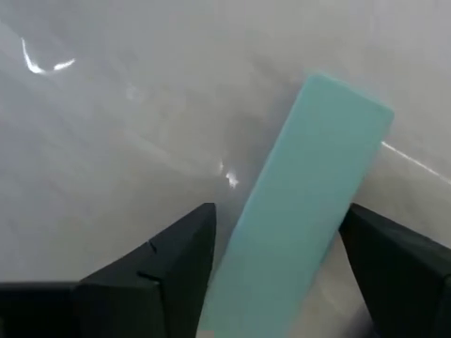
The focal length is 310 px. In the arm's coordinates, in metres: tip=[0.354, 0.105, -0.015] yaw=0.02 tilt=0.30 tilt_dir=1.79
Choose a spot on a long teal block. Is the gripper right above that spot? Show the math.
Long teal block: pixel (311, 197)
Where the gripper would land: (287, 217)
Offset right in the picture: about 0.006 m
Offset up in the picture: about 0.010 m
Picture right, in the arm's axes = (cos(yaw), sin(yaw)) = (cos(0.02), sin(0.02)) = (1.000, 0.020)
Picture up, in the arm's axes = (-sin(yaw), cos(yaw)) = (-0.020, 1.000)
Move = offset right * picture right + offset up * picture up = 0.006 * (1.000, 0.020) + 0.010 * (-0.020, 1.000) = (0.006, 0.010) m
New position = tip + move = (0.354, 0.105) + (0.006, 0.010) = (0.360, 0.115) m
Length of the move = sqrt(0.006^2 + 0.010^2) = 0.012 m
Lined up (within 0.02 m)? 0.012 < 0.02, so yes
